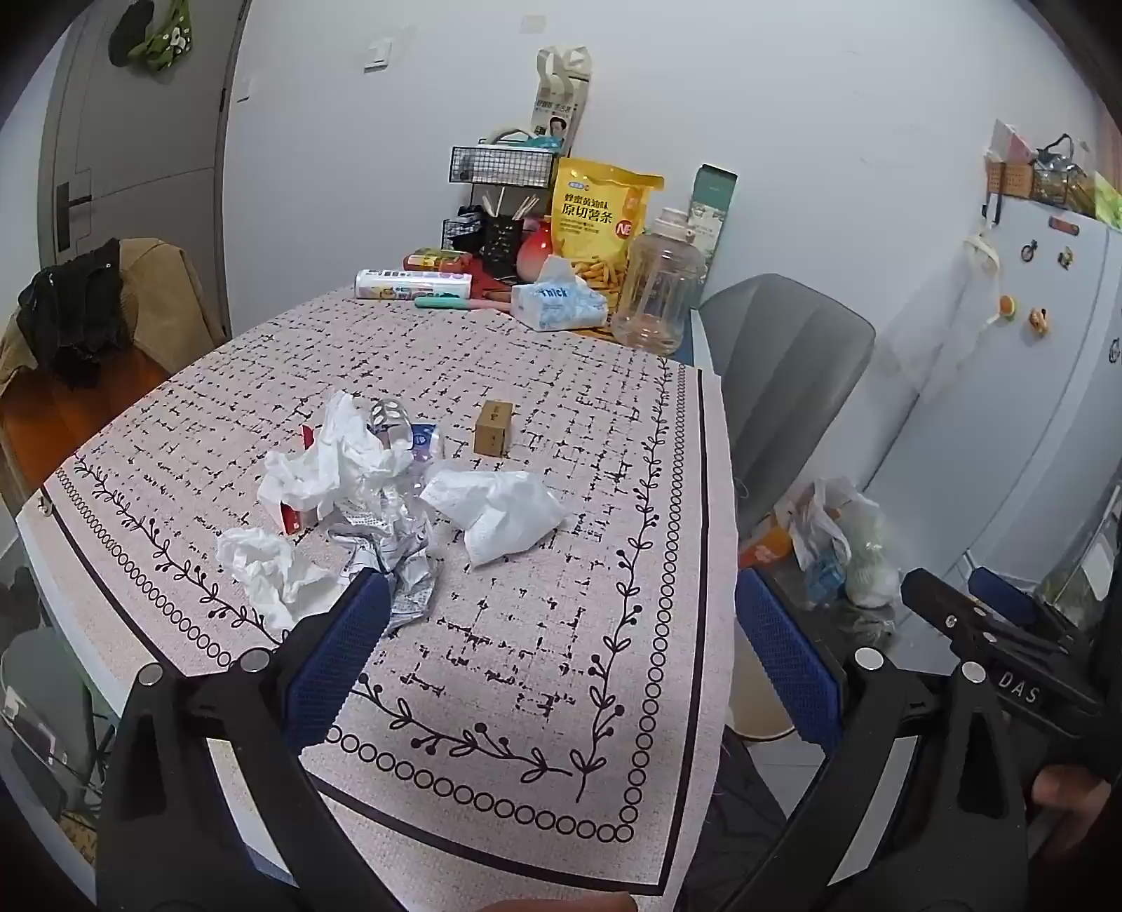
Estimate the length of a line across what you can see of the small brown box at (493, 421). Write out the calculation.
Physical size ≈ 5.3 cm
Edge pixels: (490, 456), (496, 400)
Size in the image = √((496 - 490)² + (456 - 400)²) = 56 px
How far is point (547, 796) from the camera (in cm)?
17.1
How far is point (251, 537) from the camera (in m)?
0.202
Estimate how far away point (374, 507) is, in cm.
28.4
